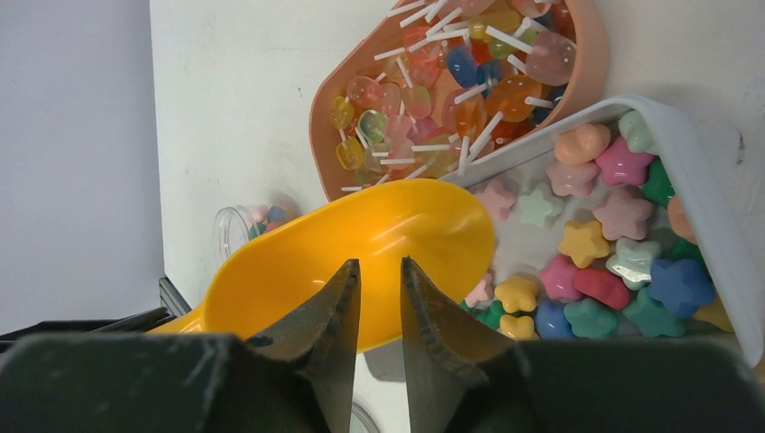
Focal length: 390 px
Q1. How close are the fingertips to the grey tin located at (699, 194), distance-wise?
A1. 111 mm.

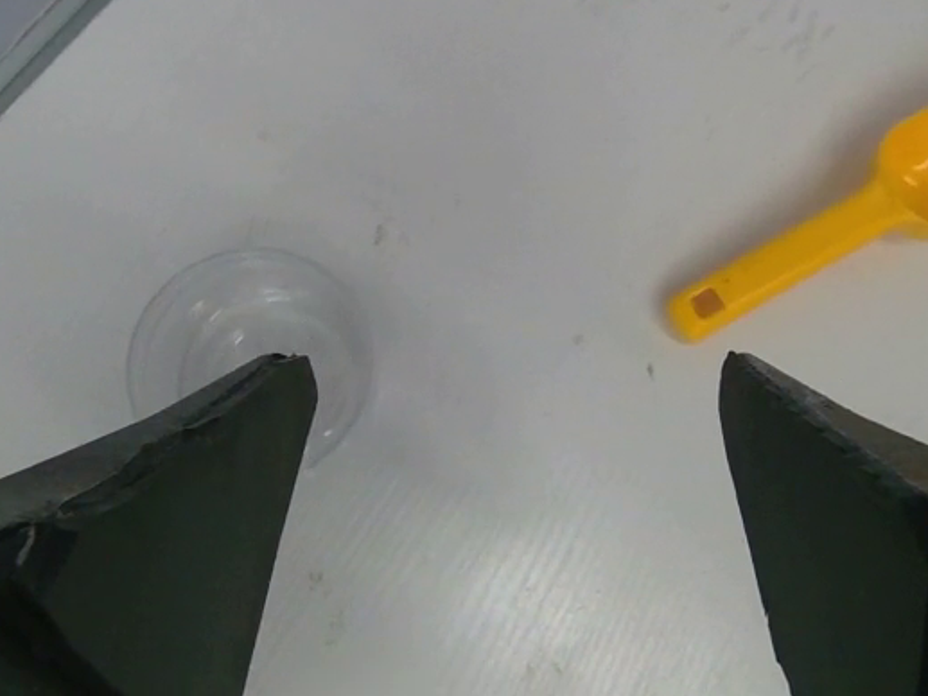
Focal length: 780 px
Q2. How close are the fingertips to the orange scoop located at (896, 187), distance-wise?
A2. 268 mm.

